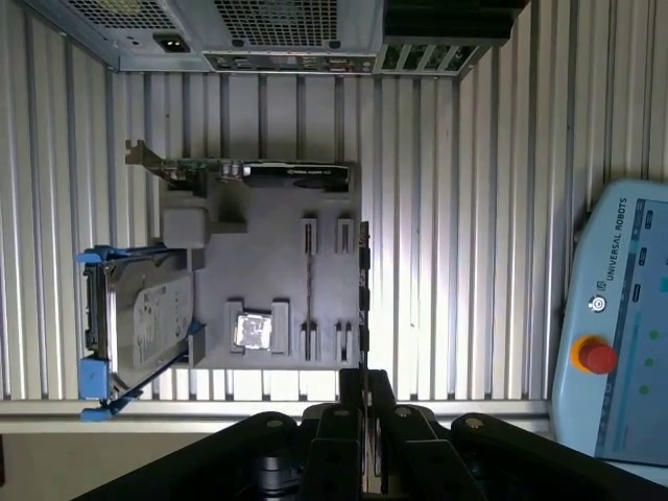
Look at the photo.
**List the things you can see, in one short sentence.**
I see a grey fixture holding a hard drive in a blue caddy, a circuit card and a small square chip, plus a computer case, a robot teach pendant, a ridged metal table and my black gripper.

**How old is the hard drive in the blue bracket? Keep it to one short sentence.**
I can't tell the drive's age from this view.

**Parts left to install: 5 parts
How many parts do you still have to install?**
5 parts

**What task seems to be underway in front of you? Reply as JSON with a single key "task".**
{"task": "handling computer parts held in a grey fixture, probably to assemble or disassemble a desktop PC"}

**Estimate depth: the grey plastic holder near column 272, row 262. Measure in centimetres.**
approx. 42.0 cm

